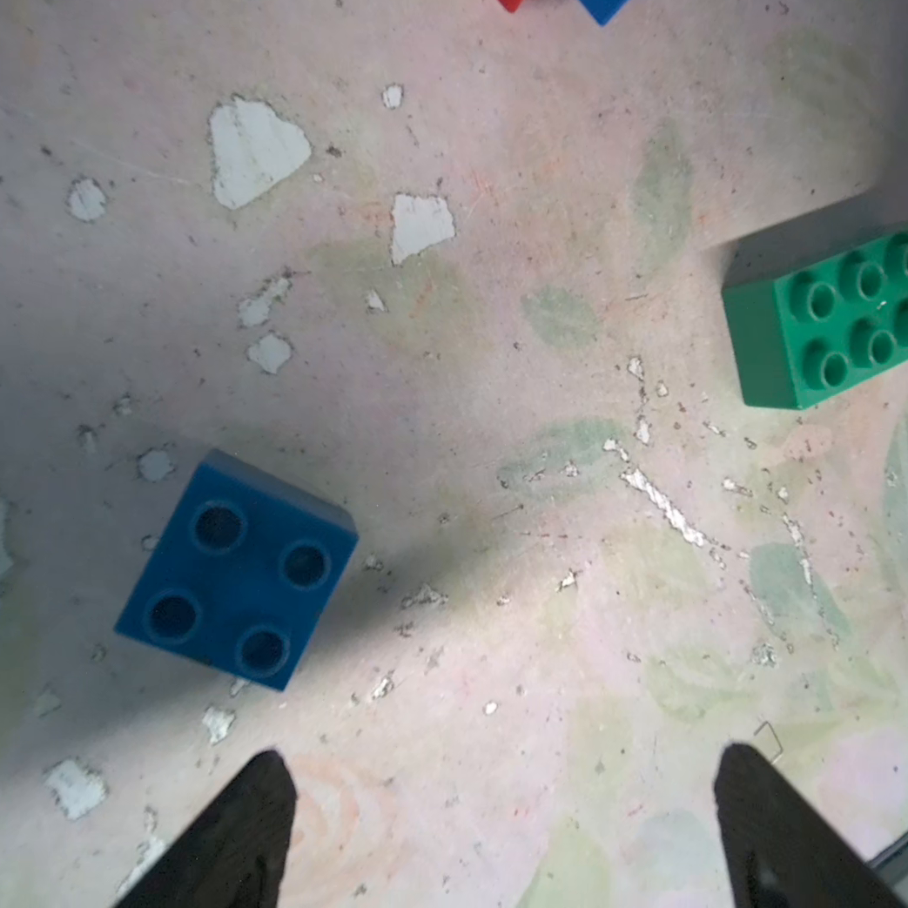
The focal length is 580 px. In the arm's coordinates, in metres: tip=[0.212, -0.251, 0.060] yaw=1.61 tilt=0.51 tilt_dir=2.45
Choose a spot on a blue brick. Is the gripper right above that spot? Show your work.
Blue brick: pixel (252, 554)
Spot straight below the gripper: (434, 631)
Offset right in the image ~ -0.038 m
Offset up in the image ~ 0.028 m
Image right, in the arm's axes = (cos(yaw), sin(yaw)) = (cos(1.61), sin(1.61)) = (-0.039, 0.999)
Image up, in the arm's axes = (-sin(yaw), cos(yaw)) = (-0.999, -0.039)
Move = offset right * image right + offset up * image up = -0.038 * (-0.039, 0.999) + 0.028 * (-0.999, -0.039) = (-0.026, -0.039) m
New position = tip + move = (0.212, -0.251) + (-0.026, -0.039) = (0.186, -0.290) m
Distance to move = sqrt((-0.026)**2 + (-0.039)**2) = 0.047 m
Lined up (within 0.02 m)? 0.047 >= 0.02, so no
